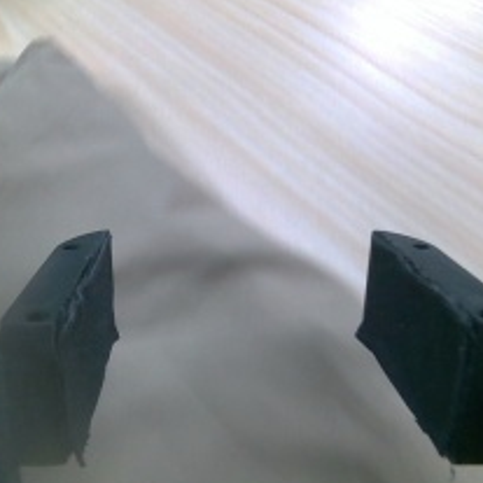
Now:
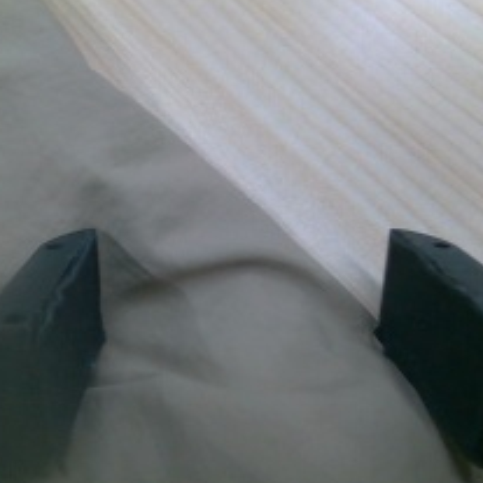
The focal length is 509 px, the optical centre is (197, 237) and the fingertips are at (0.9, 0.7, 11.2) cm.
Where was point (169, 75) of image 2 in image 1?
[206, 145]
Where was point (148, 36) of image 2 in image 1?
[191, 120]
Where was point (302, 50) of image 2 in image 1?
[298, 124]
